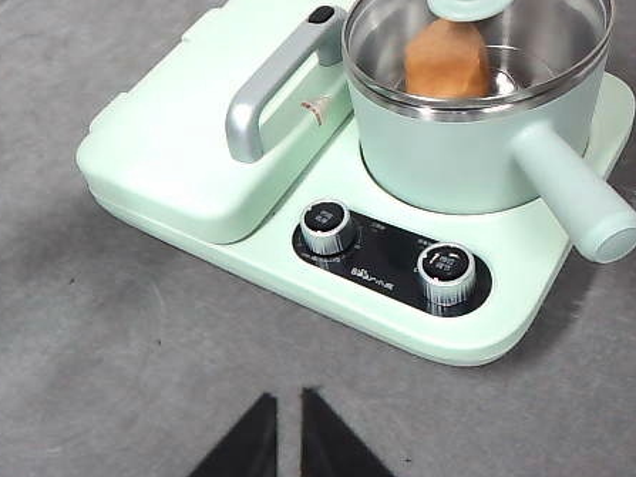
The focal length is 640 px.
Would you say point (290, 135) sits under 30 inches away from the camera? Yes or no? Yes
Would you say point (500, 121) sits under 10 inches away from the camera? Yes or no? No
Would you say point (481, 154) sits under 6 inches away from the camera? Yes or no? No
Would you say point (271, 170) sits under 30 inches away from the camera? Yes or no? Yes
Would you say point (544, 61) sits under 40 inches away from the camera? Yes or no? Yes
